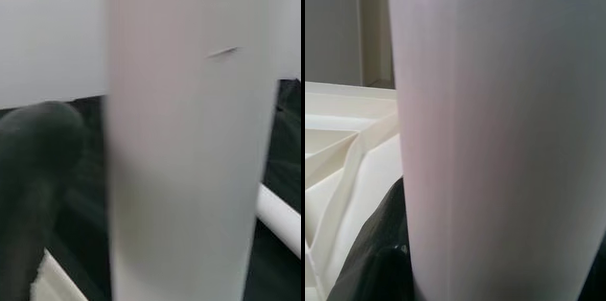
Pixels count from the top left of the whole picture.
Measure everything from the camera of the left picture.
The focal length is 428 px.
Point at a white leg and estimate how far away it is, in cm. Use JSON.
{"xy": [191, 108], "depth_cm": 8.1}
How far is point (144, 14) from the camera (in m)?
0.07
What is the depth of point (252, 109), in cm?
8.5
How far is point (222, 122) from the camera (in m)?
0.08
